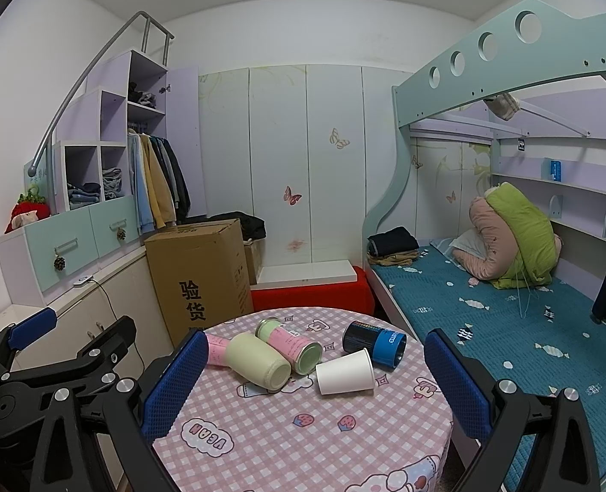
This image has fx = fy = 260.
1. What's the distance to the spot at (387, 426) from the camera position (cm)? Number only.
30.7
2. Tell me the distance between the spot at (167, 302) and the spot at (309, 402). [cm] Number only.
111.1
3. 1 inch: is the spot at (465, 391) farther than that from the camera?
Yes.
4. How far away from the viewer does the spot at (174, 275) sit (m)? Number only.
1.183
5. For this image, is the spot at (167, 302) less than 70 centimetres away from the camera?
No.
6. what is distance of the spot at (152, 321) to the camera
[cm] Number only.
116.1
